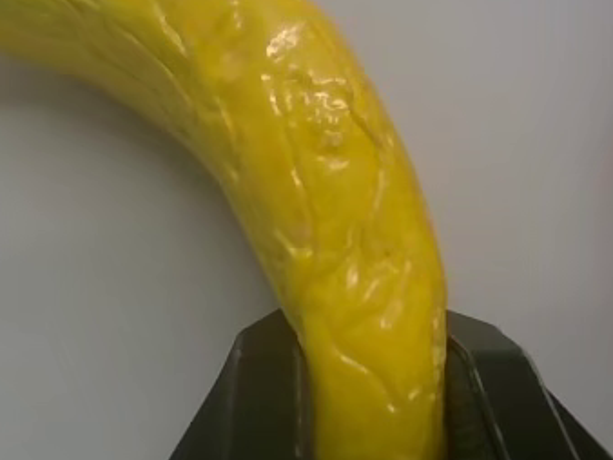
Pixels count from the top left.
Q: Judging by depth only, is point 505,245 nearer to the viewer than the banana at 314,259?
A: No
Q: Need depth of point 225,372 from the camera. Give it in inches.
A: 2.8 in
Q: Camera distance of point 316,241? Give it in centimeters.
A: 7.5 cm
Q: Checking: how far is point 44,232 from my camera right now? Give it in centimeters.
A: 11.4 cm
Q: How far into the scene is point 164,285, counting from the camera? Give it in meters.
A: 0.107 m
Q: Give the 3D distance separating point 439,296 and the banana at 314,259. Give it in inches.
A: 0.6 in
